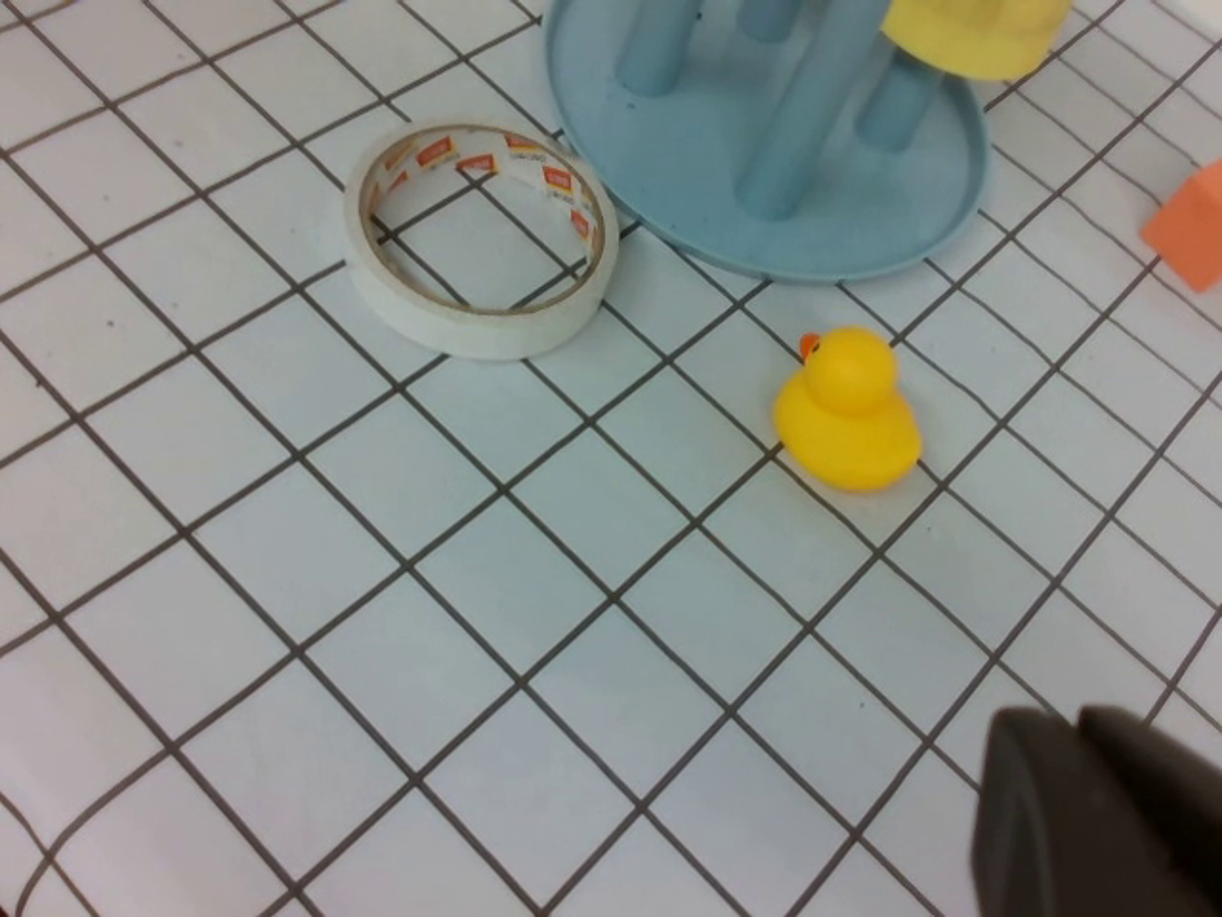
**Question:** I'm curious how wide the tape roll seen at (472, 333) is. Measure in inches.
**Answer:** 3.5 in

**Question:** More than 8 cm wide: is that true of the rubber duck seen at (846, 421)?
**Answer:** No

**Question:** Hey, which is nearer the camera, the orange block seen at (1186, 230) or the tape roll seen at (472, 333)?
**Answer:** The tape roll

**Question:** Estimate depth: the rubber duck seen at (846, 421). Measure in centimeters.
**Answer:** 36.6 cm

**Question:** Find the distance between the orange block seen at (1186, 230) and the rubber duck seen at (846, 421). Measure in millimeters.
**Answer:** 194 mm

